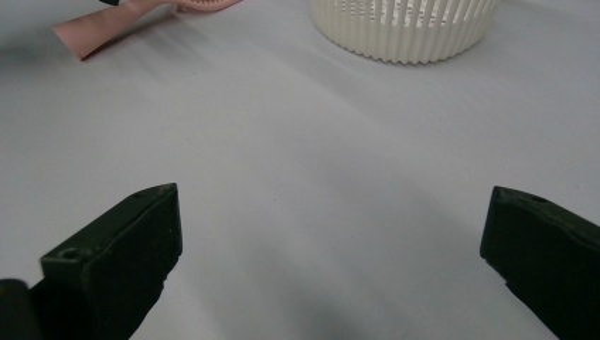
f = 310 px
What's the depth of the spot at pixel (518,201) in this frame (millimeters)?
69 millimeters
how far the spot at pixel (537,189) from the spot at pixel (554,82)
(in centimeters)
9 centimeters
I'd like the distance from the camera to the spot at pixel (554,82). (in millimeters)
203 millimeters
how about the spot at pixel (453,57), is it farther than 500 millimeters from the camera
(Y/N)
N
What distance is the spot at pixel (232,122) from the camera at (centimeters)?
21 centimeters
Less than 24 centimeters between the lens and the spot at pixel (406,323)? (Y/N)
Y
